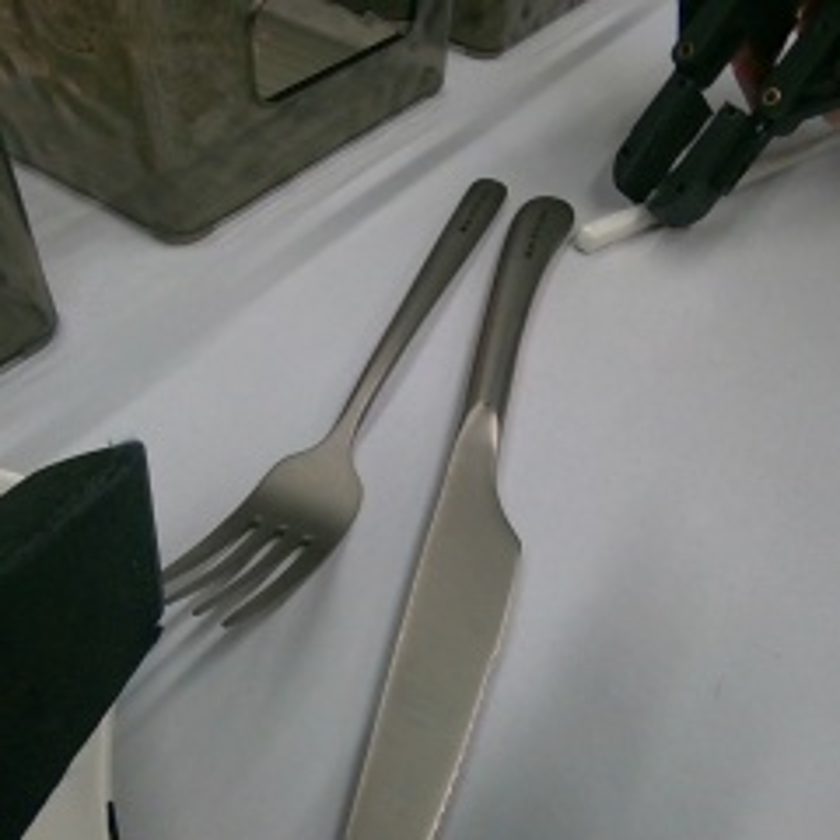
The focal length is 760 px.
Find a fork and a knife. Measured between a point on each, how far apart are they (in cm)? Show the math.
Fork: at (264, 551), depth ≈ 16.1 cm
Knife: at (449, 631), depth ≈ 15.5 cm
Difference across the image ≈ 4.2 cm
Depth difference = 16.1 - 15.5 = 0.6 cm
Total distance = √(difference across the image² + depth difference²) = √(4.2² + 0.6²) = 4.2 cm
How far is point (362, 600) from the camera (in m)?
0.158
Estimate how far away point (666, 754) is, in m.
0.145
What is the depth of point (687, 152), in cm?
24.5
